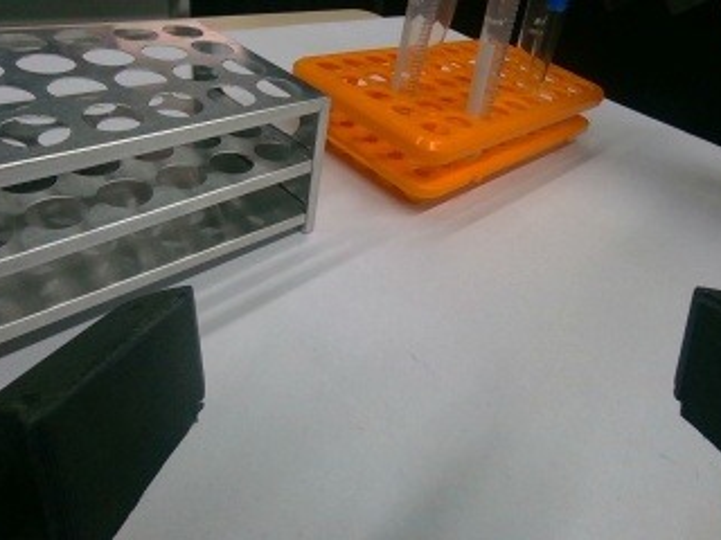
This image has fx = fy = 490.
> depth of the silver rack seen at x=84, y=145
153 millimetres.
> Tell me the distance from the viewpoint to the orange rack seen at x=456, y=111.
295 millimetres.
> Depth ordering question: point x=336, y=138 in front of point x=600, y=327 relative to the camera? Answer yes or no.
No.
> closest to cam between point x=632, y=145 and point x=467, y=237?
Point x=467, y=237.
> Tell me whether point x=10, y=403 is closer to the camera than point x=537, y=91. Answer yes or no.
Yes.
